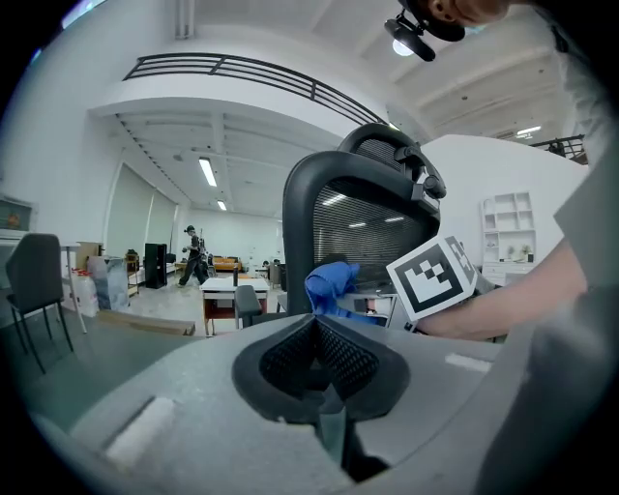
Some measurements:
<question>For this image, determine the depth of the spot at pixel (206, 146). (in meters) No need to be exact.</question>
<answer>2.0m</answer>
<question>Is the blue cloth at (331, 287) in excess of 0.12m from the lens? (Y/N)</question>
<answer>Y</answer>
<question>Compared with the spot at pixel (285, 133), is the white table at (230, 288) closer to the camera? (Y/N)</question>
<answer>Y</answer>
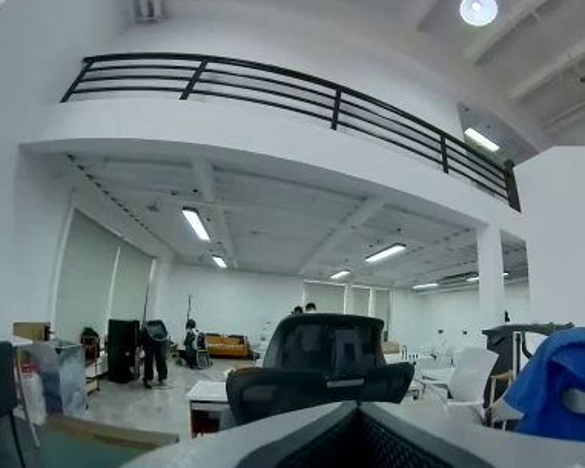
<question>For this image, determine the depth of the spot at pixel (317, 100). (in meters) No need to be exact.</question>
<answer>2.6m</answer>
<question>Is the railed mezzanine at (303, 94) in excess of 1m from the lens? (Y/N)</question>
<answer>Y</answer>
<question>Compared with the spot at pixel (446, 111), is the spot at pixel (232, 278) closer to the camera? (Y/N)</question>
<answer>N</answer>
